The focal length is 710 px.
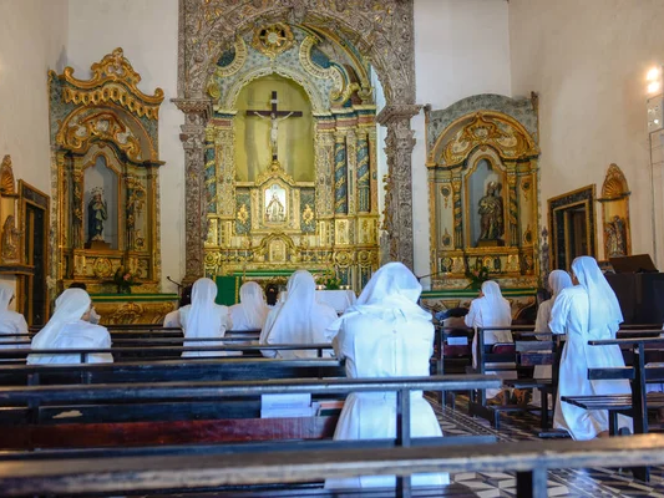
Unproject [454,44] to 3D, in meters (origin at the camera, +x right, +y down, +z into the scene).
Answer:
(2.66, -4.47, 15.41)

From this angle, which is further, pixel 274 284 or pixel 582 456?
pixel 274 284

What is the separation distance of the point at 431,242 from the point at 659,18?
6128mm

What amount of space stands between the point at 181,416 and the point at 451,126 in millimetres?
11887

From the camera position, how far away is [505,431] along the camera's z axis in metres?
7.28

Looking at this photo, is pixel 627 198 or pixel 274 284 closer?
pixel 627 198

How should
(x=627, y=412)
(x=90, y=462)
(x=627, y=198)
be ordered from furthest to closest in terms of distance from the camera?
(x=627, y=198), (x=627, y=412), (x=90, y=462)

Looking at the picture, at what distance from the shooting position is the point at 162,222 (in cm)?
1428

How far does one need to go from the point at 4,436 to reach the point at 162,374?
1.34 meters

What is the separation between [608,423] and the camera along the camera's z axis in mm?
6230

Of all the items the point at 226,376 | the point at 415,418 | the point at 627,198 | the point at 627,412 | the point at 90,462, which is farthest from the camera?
the point at 627,198

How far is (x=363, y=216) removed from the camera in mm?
18615

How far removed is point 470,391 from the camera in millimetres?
8862

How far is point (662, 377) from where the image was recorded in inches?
226

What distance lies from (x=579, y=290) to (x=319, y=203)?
513 inches

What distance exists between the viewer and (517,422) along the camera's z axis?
25.7 ft

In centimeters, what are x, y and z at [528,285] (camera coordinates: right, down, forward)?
(406, 76, 1460)

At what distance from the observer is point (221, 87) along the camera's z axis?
19.0m

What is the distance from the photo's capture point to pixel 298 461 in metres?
1.74

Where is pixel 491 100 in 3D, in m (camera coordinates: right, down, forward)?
(3.30, -3.08, 14.62)

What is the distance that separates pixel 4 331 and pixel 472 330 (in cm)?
622

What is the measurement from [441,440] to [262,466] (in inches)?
69.1

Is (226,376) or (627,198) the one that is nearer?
(226,376)
